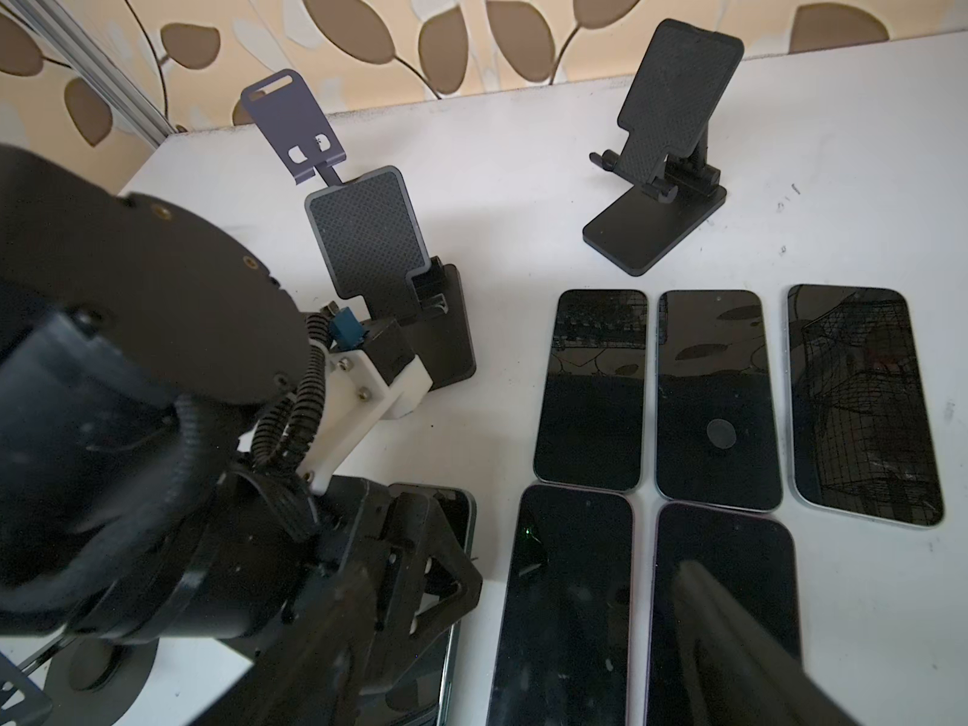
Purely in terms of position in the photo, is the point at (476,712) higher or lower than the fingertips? lower
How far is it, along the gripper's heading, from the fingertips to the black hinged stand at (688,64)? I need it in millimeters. 262 mm
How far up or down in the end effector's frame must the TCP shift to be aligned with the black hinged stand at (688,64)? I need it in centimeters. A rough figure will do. 13 cm up
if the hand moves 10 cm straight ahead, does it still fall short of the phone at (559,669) nope
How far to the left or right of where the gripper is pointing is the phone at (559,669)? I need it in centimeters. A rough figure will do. 2 cm right
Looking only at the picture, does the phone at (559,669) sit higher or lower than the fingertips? lower
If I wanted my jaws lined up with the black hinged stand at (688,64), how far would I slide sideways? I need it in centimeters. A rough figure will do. 11 cm right
